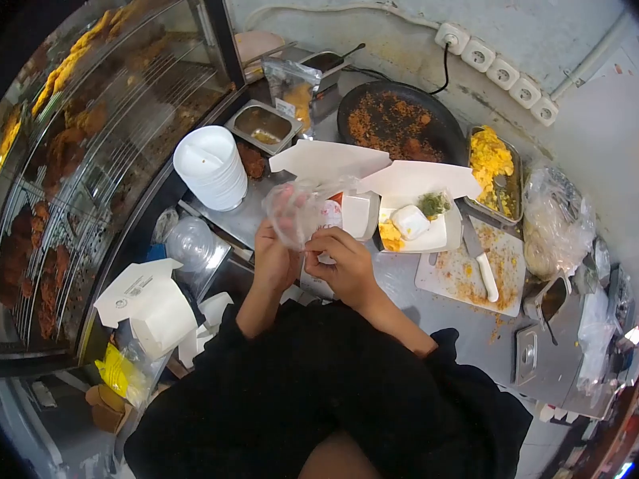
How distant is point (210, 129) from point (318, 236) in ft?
1.15

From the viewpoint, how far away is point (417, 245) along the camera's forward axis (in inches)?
21.71

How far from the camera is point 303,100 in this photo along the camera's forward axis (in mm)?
508

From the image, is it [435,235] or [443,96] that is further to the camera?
[443,96]

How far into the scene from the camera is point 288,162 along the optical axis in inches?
19.34

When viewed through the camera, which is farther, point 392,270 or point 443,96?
point 443,96

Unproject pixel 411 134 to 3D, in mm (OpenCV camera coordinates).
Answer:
(251, -288, 596)

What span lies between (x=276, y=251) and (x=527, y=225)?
0.70 m

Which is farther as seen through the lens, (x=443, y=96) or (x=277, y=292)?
(x=443, y=96)

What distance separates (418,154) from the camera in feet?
1.80

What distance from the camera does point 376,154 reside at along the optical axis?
0.44 metres

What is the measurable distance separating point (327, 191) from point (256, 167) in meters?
0.32

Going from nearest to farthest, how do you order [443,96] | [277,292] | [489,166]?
[277,292] < [489,166] < [443,96]

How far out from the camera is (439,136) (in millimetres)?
593

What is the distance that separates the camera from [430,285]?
0.53 metres

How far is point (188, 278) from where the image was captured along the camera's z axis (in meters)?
0.52

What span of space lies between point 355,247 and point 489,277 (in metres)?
0.46

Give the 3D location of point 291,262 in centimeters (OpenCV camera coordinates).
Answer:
(-3.8, 3.1, 33.0)

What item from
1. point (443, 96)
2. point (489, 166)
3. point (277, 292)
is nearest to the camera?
point (277, 292)

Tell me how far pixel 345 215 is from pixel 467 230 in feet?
1.08

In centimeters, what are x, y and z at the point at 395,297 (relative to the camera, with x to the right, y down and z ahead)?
(17.2, 13.4, 53.1)

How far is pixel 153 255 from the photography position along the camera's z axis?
1.681 ft

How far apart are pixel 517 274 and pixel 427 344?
47.0 cm
